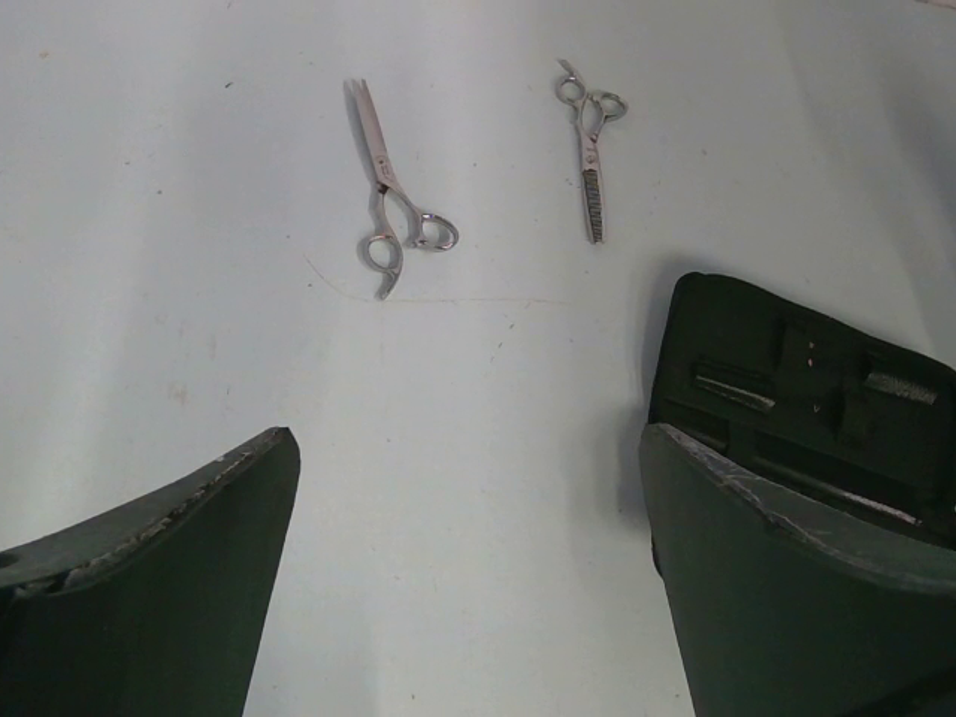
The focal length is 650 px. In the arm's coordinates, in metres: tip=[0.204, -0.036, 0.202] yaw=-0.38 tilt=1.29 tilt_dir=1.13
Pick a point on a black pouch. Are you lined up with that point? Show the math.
Black pouch: pixel (826, 410)
Where the gripper would land, going straight down: (388, 552)
Gap right in the picture ≈ 0.276 m
Gap up in the picture ≈ 0.093 m
Picture right, in the arm's axes = (cos(yaw), sin(yaw)) = (cos(-0.38), sin(-0.38)) = (0.929, -0.371)
Picture up, in the arm's axes = (-sin(yaw), cos(yaw)) = (0.371, 0.929)
Move = gap right * picture right + gap up * picture up = 0.276 * (0.929, -0.371) + 0.093 * (0.371, 0.929) = (0.291, -0.016) m
Target = tip + move = (0.204, -0.036) + (0.291, -0.016) = (0.495, -0.052) m
Length of the move = sqrt(0.291^2 + (-0.016)^2) = 0.291 m
Lined up (within 0.02 m)? 0.291 >= 0.02, so no
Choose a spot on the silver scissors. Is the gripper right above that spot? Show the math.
Silver scissors: pixel (423, 220)
Where the gripper would land, going straight down: (388, 552)
Gap right in the picture ≈ 0.012 m
Gap up in the picture ≈ 0.204 m
Picture right, in the arm's axes = (cos(yaw), sin(yaw)) = (cos(-0.38), sin(-0.38)) = (0.929, -0.371)
Picture up, in the arm's axes = (-sin(yaw), cos(yaw)) = (0.371, 0.929)
Move = gap right * picture right + gap up * picture up = 0.012 * (0.929, -0.371) + 0.204 * (0.371, 0.929) = (0.087, 0.185) m
Target = tip + move = (0.204, -0.036) + (0.087, 0.185) = (0.291, 0.149) m
Length of the move = sqrt(0.087^2 + 0.185^2) = 0.204 m
Lined up (within 0.02 m)? 0.204 >= 0.02, so no
